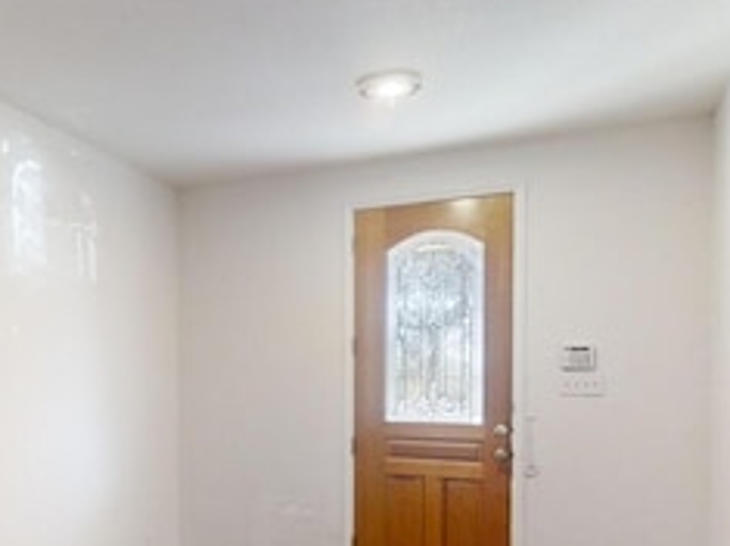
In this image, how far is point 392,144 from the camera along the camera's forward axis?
4.47 meters

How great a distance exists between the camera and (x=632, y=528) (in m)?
4.17

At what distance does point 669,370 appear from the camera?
4.22m

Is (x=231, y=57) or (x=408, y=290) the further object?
(x=408, y=290)

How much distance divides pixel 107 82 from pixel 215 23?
723mm

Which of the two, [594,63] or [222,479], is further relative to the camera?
[222,479]

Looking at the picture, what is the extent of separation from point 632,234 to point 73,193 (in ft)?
9.33

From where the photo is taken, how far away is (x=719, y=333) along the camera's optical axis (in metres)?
3.94

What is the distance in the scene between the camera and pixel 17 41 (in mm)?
2878

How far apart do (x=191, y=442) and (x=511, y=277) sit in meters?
2.19

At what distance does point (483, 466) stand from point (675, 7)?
238 centimetres

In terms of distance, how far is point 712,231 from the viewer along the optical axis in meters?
4.21

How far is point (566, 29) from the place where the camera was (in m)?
3.18

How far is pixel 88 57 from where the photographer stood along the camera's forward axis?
3060 millimetres

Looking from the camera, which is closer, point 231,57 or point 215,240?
point 231,57

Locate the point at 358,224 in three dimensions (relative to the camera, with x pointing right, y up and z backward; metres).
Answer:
(-0.09, 0.26, -4.78)

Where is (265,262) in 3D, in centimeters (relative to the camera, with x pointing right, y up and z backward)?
(-66, 5, -492)

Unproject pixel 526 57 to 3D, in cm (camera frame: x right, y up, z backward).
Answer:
(57, 80, -341)

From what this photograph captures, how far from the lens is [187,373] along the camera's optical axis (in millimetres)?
4980

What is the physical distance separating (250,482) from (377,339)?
121cm

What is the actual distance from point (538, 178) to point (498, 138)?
0.99 feet
